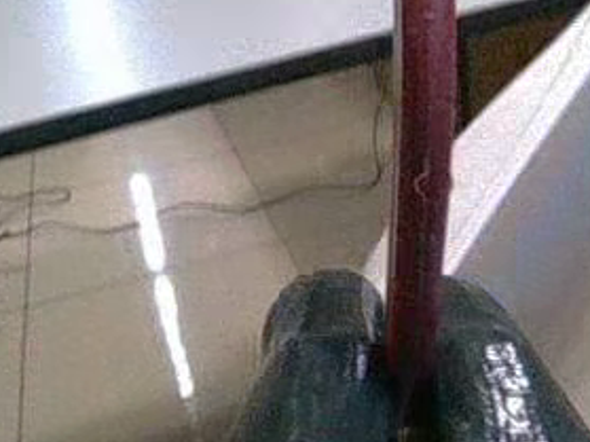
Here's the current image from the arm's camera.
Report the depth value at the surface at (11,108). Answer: 67.3 cm
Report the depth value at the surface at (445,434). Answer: 6.8 cm
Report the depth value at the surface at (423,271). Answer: 7.1 cm
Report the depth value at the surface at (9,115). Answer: 66.4 cm
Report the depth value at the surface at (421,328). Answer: 7.3 cm
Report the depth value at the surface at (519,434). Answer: 6.5 cm
